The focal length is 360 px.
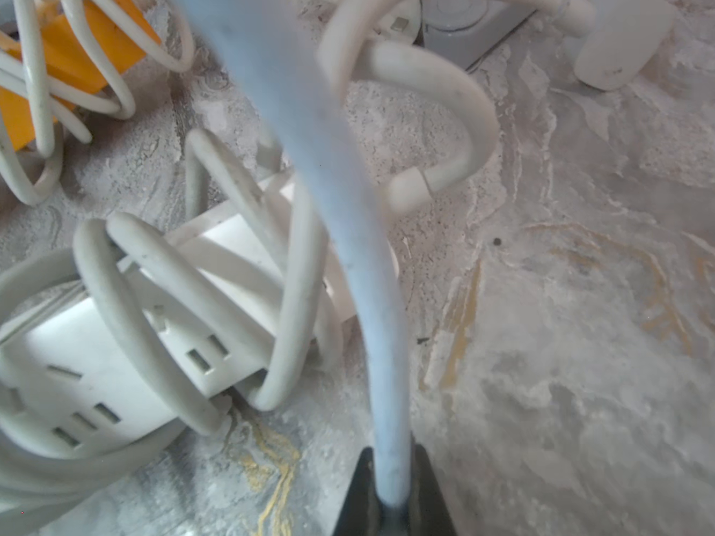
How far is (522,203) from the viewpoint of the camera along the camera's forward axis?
0.143m

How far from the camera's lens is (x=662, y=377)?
0.103 m

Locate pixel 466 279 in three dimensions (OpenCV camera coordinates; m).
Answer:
(0.043, 0.004, 0.136)

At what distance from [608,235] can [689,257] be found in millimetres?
26

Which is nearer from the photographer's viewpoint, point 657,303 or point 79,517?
point 657,303

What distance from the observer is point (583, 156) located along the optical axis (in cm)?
14.4

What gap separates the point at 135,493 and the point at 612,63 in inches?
9.70

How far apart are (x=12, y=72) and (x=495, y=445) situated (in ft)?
0.840

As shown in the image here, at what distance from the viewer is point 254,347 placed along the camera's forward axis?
0.307 feet

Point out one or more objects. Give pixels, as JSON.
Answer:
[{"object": "cord", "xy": [347, 180]}]

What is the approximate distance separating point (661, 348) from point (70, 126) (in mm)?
290

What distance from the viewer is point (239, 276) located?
9.5 cm

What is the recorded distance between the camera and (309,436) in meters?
0.128

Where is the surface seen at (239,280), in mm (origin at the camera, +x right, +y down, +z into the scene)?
(-29, 3, 95)

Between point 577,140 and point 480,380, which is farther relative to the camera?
point 577,140

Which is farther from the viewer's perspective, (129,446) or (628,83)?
(628,83)

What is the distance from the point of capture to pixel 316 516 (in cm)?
11.7

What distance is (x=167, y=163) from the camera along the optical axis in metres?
0.215
